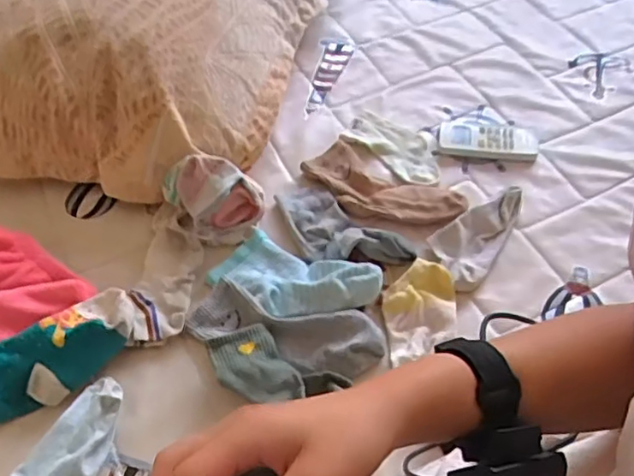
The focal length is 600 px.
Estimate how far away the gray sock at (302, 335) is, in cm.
64.6
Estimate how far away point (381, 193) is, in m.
0.750
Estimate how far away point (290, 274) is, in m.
0.659
